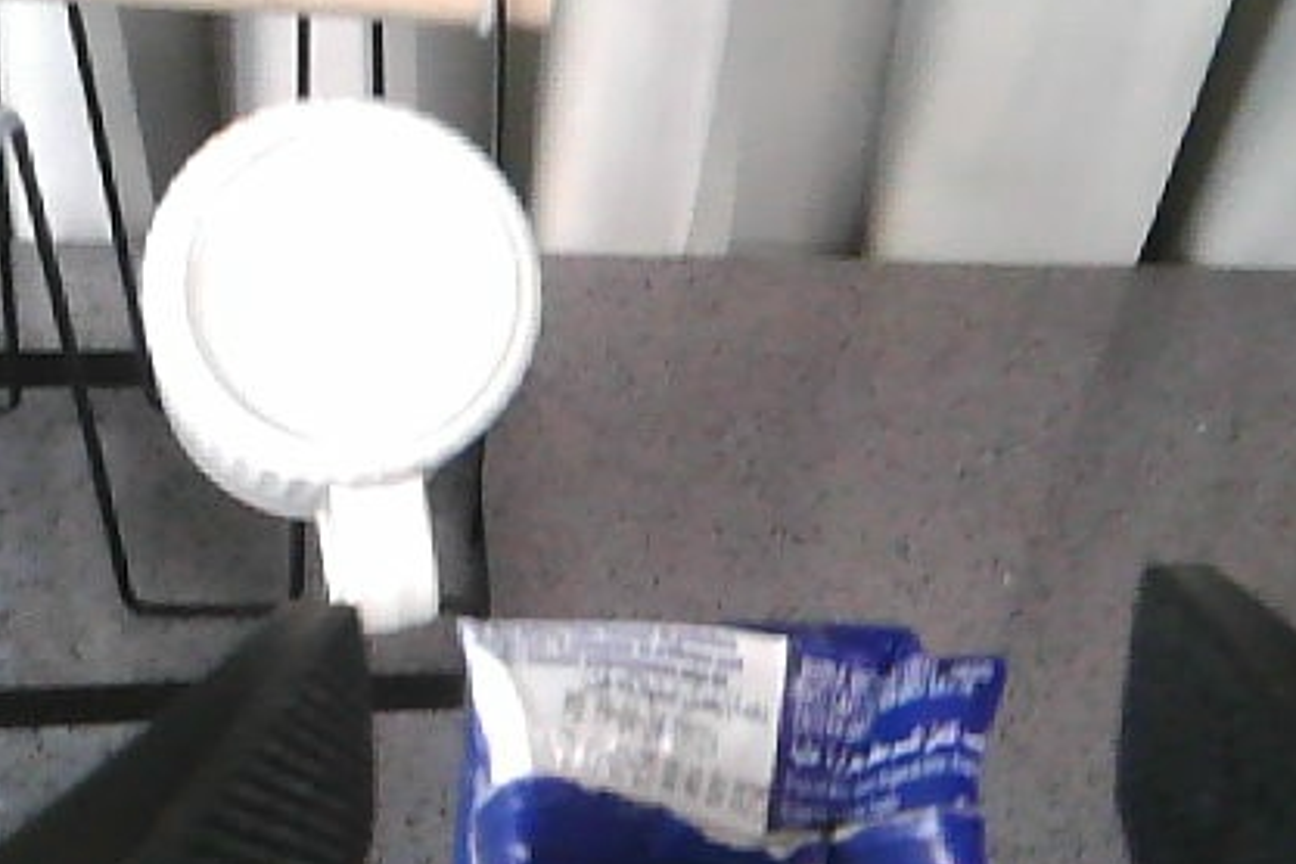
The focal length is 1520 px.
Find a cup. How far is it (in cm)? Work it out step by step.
Pixel: (340, 253)
Edges: (260, 507), (406, 110)
Apparent span = sqrt((406 - 260)^2 + (507 - 110)^2) = 423 px
True span: about 8.7 cm
Distance from the camera = focal length * true span / apparent span = 1520 * 8.7 / 423 = 31.3 cm
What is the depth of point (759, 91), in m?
0.571
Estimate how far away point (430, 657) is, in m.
0.415
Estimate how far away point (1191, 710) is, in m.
0.101
